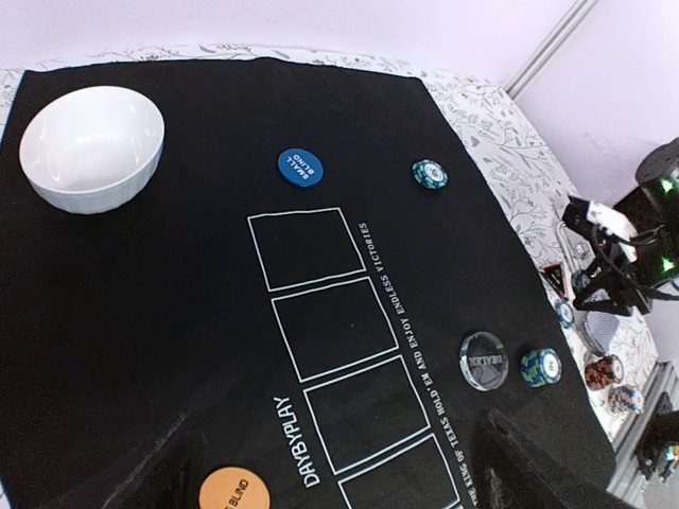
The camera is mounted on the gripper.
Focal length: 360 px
teleop check: sideways distance from claw to the orange disc at x=231, y=487?
Answer:
For the orange disc at x=231, y=487: 0.071 m to the left.
To get my fingers lined up with the blue disc at x=300, y=167, which way and how far do I move sideways?
Answer:
Roughly 0.037 m to the left for the blue disc at x=300, y=167.
Teleop check — nudging the hand 0.036 m forward, would it still be short of the orange disc at x=231, y=487? Yes or no?
Answer:
Yes
teleop check: sideways distance from claw to the white bowl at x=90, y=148?
Answer:
Maybe 0.214 m to the left.
Should the gripper go up or down in the onboard camera view so it's aimed squarely at the orange disc at x=231, y=487?
Answer:
Needs to go down.
